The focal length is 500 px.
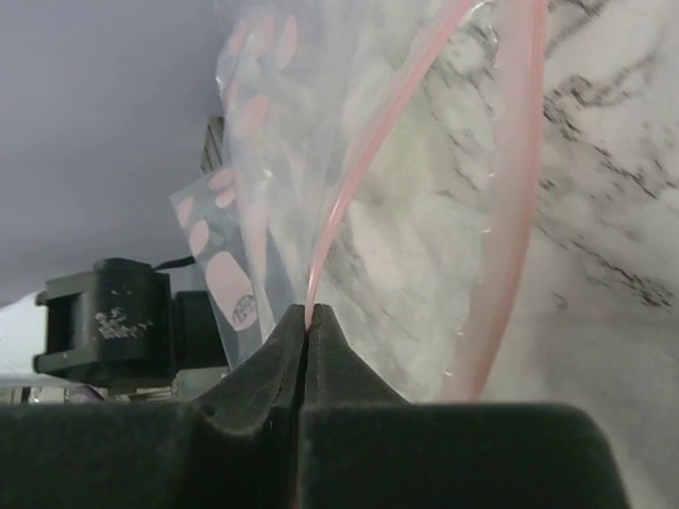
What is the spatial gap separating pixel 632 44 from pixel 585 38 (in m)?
0.01

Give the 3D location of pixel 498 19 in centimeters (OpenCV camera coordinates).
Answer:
(5.5, -8.1, 17.2)

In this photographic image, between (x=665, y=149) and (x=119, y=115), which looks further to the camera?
(x=119, y=115)

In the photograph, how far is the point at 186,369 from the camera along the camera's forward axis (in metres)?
0.38

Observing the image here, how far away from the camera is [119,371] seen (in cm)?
33.4

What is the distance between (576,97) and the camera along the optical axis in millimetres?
145

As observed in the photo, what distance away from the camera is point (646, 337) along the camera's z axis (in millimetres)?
126

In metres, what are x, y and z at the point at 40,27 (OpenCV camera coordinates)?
(-0.290, -0.220, 0.474)

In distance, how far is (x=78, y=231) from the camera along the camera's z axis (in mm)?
631

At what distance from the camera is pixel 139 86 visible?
54.0 cm

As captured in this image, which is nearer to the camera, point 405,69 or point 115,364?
point 405,69

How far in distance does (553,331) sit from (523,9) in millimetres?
103

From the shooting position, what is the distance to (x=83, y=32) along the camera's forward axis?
48.9cm

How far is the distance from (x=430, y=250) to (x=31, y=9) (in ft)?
1.56

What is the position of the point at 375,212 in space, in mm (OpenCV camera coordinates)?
(18, -21, 249)

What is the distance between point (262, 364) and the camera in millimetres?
98

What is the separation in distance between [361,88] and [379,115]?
0.03 meters

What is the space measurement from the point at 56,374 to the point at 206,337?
10.0cm

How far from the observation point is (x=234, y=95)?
0.42 m

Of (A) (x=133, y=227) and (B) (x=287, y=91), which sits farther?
(A) (x=133, y=227)

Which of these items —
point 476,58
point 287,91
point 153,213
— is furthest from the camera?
point 153,213

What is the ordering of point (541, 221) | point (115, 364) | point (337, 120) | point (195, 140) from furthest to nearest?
1. point (195, 140)
2. point (115, 364)
3. point (337, 120)
4. point (541, 221)

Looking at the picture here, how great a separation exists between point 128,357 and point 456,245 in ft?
0.78
